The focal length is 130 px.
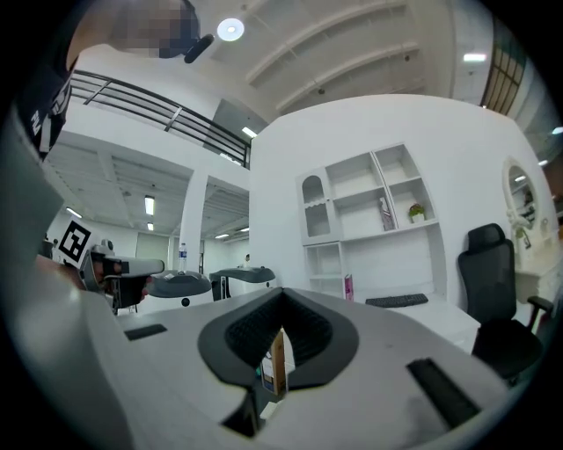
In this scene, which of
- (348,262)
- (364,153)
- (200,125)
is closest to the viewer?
(364,153)

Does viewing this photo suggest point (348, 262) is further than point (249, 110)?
No

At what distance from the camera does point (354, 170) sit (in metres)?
1.12

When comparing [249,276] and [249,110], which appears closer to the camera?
[249,276]

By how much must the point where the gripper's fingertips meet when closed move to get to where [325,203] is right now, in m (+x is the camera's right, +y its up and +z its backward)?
(0.356, 0.193, -0.919)

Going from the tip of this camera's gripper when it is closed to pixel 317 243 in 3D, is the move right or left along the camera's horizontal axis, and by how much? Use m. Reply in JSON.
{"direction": "right", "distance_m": 0.285}

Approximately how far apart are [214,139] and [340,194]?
2.44 meters

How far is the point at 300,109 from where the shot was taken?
4088mm

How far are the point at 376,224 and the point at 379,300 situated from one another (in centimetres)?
61.2

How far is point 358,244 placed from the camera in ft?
3.55

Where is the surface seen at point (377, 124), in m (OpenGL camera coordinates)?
(1.083, 1.088, -1.092)

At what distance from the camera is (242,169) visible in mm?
2327

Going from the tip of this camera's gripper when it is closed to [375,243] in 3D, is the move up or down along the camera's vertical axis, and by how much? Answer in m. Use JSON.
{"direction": "down", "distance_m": 0.138}

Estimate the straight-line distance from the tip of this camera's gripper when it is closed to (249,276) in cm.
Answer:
121.6

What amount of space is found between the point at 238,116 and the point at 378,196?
5.70 m

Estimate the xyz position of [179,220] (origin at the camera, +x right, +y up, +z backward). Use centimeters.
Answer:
(-363.4, 2.6, -406.3)

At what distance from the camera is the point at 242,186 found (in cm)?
225.5

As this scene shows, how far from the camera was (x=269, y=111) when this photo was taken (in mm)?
3830

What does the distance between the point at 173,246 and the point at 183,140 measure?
6177 millimetres

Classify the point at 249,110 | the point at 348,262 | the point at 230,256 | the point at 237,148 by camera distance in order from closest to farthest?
the point at 348,262
the point at 237,148
the point at 249,110
the point at 230,256

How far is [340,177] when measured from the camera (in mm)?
1256

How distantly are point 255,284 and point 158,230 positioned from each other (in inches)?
278.32

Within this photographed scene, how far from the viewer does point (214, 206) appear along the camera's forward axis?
336.9 centimetres

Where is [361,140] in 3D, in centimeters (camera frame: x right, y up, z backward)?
(88.3, 89.7, -120.5)

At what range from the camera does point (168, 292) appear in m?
0.58

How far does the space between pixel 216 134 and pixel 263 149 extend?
3.321ft

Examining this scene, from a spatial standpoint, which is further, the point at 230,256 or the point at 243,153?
the point at 230,256
